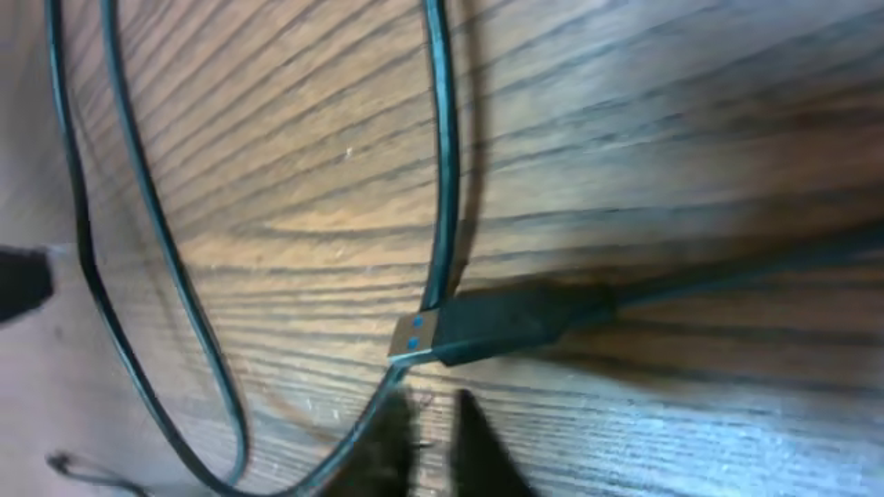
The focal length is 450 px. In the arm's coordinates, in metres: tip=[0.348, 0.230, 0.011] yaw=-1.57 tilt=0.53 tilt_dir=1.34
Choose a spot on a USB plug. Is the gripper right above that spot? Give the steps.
USB plug: at (484, 329)
Spot straight below the gripper: (479, 363)
Gap right in the picture: about 0.008 m
Gap up in the picture: about 0.020 m
Picture right, in the arm's axes = (cos(yaw), sin(yaw)) = (cos(-1.57), sin(-1.57)) = (0.001, -1.000)
Picture up, in the arm's axes = (-sin(yaw), cos(yaw)) = (1.000, 0.001)
Move = gap right * picture right + gap up * picture up = 0.008 * (0.001, -1.000) + 0.020 * (1.000, 0.001) = (0.020, -0.008) m
New position = tip + move = (0.348, 0.230) + (0.020, -0.008) = (0.368, 0.222) m
Length of the move = sqrt(0.020^2 + (-0.008)^2) = 0.022 m
Lined up (within 0.02 m)? 0.022 >= 0.02, so no
